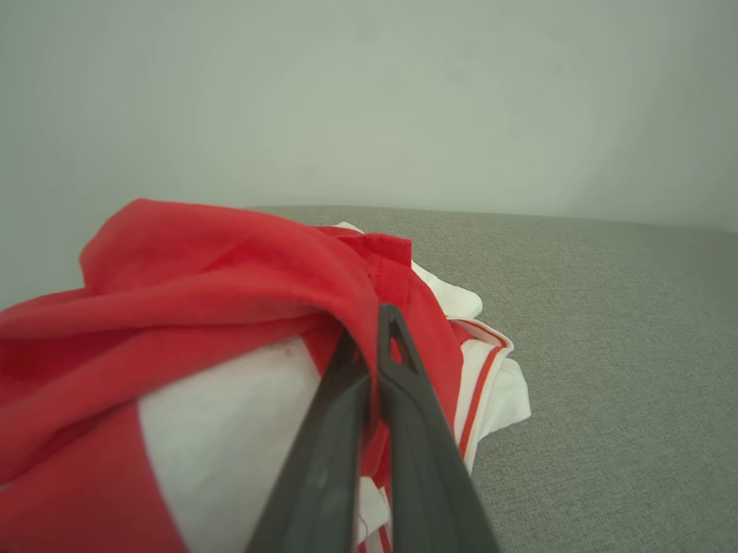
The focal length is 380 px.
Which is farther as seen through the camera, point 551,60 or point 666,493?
point 551,60

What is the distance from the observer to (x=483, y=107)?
407mm

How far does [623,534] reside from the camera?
0.183 meters

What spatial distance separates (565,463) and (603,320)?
0.142 meters

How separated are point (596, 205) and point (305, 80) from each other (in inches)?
15.79

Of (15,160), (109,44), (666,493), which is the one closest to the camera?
(666,493)

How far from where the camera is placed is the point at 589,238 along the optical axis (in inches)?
16.02

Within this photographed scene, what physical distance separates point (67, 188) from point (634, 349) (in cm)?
56.8

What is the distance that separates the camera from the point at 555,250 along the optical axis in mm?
372

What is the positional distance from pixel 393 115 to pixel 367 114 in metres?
0.027

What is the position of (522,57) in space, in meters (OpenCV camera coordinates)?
(0.148, -0.213, 0.374)

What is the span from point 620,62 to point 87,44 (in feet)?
1.612

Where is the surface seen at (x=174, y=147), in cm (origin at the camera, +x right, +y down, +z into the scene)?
(-19.8, -13.0, 40.4)

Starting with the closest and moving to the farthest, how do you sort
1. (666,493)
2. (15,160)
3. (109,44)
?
1. (666,493)
2. (109,44)
3. (15,160)

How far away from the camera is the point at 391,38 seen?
353mm

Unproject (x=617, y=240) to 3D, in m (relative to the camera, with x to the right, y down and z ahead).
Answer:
(0.276, -0.041, 0.412)

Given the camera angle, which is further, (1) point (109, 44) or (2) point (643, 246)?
(2) point (643, 246)

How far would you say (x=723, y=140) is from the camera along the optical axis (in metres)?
0.451

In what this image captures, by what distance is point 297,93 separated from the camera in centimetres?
37.9

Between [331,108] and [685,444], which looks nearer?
[685,444]

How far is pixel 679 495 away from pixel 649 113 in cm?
40.6

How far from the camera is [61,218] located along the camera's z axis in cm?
44.7

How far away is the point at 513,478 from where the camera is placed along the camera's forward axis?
0.193 metres
